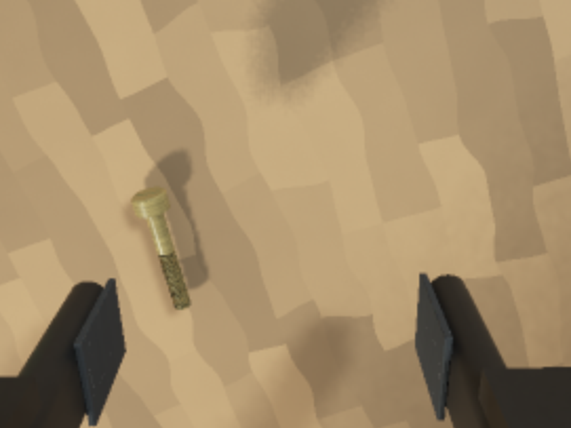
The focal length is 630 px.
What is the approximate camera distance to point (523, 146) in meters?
0.20

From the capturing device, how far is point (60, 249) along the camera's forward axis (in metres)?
0.22

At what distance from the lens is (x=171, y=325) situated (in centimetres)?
23.0

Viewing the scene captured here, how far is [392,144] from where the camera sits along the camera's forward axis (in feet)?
0.66

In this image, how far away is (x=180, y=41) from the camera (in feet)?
0.61

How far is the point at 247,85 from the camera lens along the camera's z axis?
193mm
